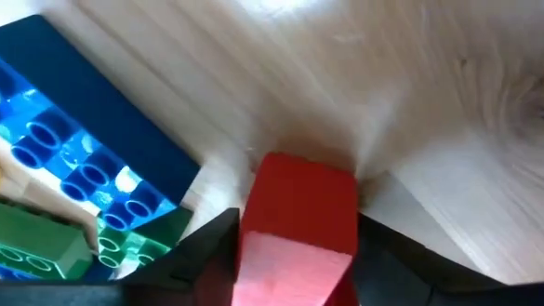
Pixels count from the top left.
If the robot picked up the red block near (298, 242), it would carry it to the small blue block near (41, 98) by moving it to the left in the frame.
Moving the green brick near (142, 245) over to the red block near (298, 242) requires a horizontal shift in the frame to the right.
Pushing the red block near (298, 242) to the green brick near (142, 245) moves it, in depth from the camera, farther
